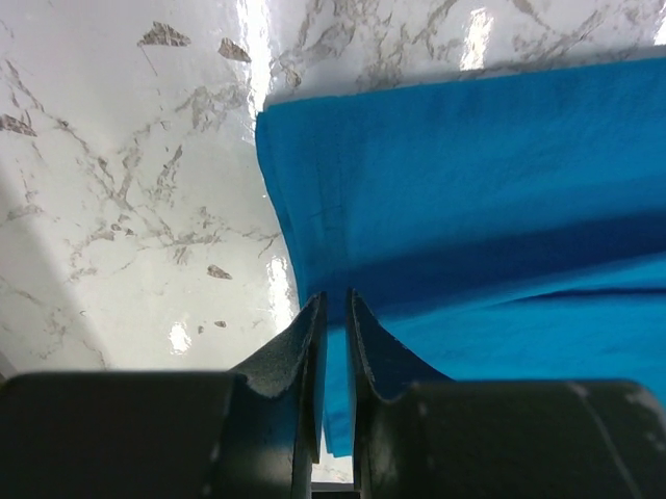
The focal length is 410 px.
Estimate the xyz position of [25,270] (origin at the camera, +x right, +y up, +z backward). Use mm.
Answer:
(-137, -9, -176)

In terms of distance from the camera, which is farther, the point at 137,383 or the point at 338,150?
the point at 338,150

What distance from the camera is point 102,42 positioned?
0.118 meters

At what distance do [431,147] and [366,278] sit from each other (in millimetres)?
60

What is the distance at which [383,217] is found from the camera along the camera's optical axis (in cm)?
14.6

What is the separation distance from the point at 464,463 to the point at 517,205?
0.131 meters

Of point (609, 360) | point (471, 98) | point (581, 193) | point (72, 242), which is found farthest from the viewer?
point (609, 360)

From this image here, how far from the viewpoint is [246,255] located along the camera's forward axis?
168 millimetres

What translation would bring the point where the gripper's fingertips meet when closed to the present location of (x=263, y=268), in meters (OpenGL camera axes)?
(-0.030, 0.011, -0.023)

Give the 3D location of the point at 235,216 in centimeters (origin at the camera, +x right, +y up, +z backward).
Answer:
(-3.9, 1.3, -15.6)

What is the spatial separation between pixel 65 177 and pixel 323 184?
0.311 ft

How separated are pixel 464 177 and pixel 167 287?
133 mm

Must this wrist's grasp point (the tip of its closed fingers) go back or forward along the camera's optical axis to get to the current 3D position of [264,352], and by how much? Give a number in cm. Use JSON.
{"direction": "back", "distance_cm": 5.9}

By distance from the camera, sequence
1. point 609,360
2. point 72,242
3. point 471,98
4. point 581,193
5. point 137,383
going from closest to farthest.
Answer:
point 137,383
point 471,98
point 581,193
point 72,242
point 609,360

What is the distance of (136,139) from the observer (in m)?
0.137

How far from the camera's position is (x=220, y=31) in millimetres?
115

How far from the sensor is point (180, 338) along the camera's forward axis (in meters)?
0.203

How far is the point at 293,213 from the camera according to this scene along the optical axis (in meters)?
0.144

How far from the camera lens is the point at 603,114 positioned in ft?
0.400

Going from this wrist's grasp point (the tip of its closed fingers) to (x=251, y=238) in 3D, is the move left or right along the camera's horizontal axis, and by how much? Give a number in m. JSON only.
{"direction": "left", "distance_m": 0.033}

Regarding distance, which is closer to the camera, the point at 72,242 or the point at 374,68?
the point at 374,68

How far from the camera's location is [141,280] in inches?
7.01

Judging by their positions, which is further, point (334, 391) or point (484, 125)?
point (334, 391)

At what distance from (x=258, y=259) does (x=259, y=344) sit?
5.7cm

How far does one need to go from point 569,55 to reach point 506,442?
0.124 meters

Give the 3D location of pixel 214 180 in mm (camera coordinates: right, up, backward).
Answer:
(-44, 25, -146)

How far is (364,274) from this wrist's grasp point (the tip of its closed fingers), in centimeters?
2.0
